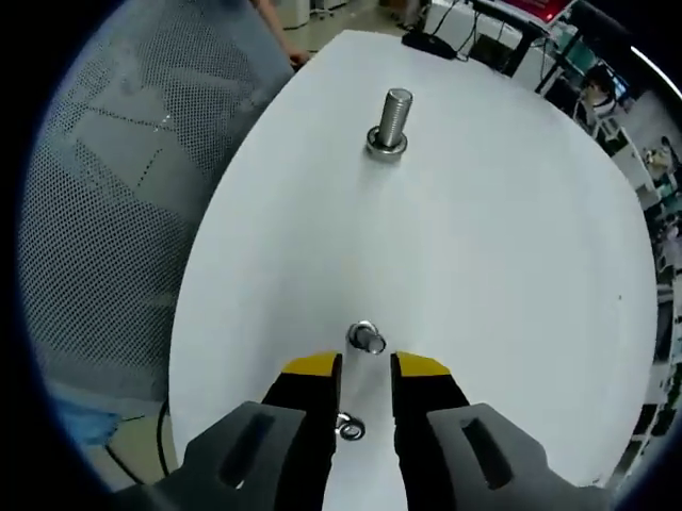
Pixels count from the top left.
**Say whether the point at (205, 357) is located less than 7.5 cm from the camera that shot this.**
no

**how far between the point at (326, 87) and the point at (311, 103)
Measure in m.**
~0.041 m

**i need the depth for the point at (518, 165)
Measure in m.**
~0.211 m

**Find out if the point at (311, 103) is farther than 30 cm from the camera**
no

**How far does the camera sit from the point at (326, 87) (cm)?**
~22.6 cm

